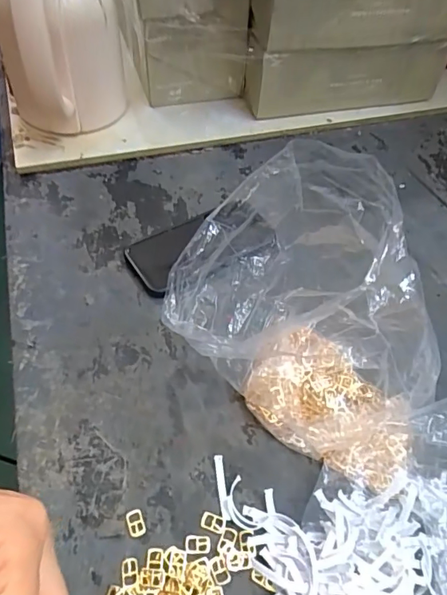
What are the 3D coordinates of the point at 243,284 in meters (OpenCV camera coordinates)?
(0.015, -0.010, 0.343)

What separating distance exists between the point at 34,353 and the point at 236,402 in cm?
19.6

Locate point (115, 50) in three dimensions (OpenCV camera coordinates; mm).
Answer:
(-144, -328, 597)

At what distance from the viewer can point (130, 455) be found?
1.257ft

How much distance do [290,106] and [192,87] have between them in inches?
5.78

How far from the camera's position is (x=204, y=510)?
0.363 meters

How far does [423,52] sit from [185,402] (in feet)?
1.939

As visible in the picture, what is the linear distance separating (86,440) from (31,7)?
0.434 meters

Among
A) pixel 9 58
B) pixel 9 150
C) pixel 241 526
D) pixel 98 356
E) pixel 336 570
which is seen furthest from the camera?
pixel 9 150

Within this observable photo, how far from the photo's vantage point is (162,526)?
35.3cm

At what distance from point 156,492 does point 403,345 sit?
225 millimetres

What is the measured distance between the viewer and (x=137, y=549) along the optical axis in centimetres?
34.2

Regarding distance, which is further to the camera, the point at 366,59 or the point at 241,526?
the point at 366,59

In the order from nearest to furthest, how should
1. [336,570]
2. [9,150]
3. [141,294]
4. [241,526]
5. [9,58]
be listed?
[336,570]
[241,526]
[141,294]
[9,58]
[9,150]

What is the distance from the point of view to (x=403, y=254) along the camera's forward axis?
24.3cm

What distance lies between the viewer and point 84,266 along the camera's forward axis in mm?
500

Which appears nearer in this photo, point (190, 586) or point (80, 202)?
point (190, 586)

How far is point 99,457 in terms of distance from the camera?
381mm

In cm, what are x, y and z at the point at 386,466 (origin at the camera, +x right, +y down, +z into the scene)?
(13.4, 13.9, 38.0)

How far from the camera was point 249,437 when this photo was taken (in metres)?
0.401

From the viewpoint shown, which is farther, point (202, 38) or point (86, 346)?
point (202, 38)

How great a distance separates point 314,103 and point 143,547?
608mm

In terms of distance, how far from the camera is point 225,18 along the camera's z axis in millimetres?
582
